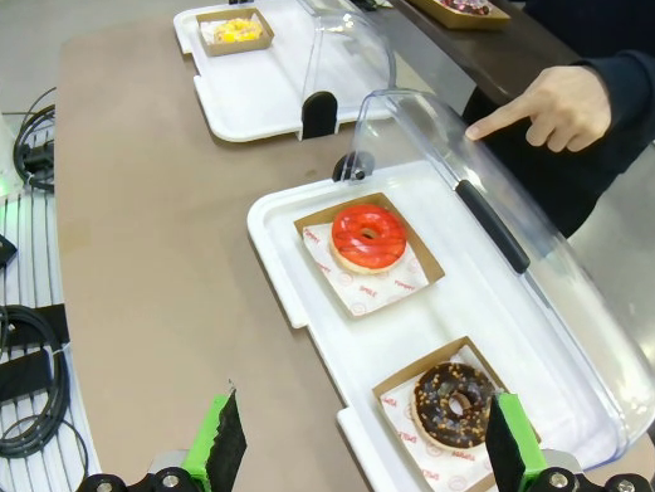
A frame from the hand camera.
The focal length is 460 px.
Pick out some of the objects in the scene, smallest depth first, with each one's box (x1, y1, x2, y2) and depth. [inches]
chocolate donut: [411, 362, 497, 449], 17.2 in
red frosted donut: [331, 204, 407, 274], 21.0 in
brown cardboard tray: [294, 193, 445, 287], 21.0 in
yellow topped donut: [214, 19, 263, 43], 29.4 in
brown cardboard tray: [196, 8, 274, 57], 29.6 in

